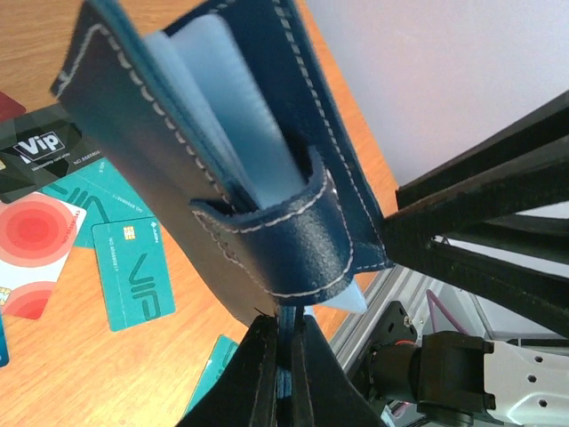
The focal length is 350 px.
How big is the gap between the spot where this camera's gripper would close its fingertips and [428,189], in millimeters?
73

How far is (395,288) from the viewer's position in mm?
511

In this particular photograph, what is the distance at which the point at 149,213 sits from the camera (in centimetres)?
30.7

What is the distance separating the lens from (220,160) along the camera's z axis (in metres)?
0.068

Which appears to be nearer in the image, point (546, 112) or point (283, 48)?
point (283, 48)

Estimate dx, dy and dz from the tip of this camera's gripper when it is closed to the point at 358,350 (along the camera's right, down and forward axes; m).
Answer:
(0.096, 0.140, 0.339)

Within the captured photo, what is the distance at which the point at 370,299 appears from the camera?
0.473 m

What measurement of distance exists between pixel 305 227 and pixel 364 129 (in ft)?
1.724

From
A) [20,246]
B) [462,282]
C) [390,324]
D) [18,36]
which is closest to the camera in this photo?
[462,282]

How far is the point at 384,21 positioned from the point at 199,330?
1.621 ft

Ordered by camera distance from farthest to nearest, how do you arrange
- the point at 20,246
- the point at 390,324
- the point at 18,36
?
the point at 390,324
the point at 18,36
the point at 20,246

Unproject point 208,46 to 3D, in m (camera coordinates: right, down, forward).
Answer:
(-0.015, -0.033, 0.070)

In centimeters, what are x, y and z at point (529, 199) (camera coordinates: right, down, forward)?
(5.8, -0.3, 8.1)

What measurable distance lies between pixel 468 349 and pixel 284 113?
0.352 metres

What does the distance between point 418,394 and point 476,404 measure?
5.8 centimetres

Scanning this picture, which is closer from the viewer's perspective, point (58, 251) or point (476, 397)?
point (58, 251)

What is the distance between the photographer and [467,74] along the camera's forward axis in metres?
0.490

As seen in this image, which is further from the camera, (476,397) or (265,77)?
(476,397)

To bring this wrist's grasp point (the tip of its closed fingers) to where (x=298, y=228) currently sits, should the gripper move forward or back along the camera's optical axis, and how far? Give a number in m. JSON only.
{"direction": "back", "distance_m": 0.035}

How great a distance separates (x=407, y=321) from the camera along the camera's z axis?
1.644 feet

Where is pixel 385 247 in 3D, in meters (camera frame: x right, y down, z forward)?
(0.034, 0.012, 0.114)

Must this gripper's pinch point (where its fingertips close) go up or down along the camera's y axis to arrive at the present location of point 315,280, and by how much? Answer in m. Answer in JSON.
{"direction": "up", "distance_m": 0.021}

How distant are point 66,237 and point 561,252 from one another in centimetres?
29.5

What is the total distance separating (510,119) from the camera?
487mm

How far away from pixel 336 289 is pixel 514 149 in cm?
8.3

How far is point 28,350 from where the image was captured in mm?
234

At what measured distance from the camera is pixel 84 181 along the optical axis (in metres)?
0.278
